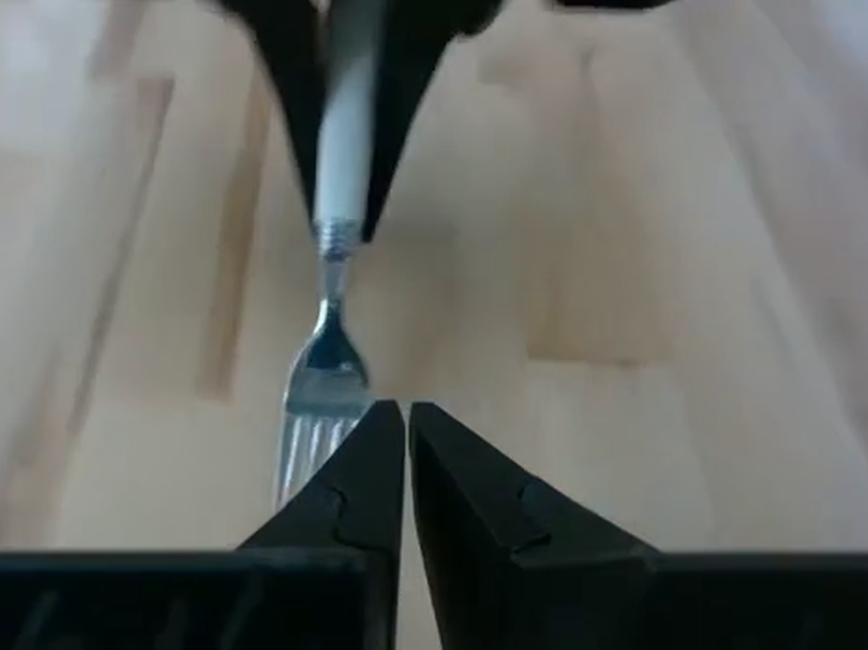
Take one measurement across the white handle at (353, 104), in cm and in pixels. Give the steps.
Real size: about 1.3 cm
Edge pixels: (326, 102), (372, 106)
Size in pixels = sqrt((372 - 326)^2 + (106 - 102)^2) = 46 px
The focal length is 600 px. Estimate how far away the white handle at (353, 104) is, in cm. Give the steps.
Depth = focal length * real size / size in pixels = 600 * 1.3 / 46 = 17.0 cm
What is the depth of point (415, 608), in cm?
14.5
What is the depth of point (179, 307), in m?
0.195
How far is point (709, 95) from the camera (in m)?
0.244
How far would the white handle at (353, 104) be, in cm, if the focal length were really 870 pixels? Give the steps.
Depth = focal length * real size / size in pixels = 870 * 1.3 / 46 = 24.6 cm
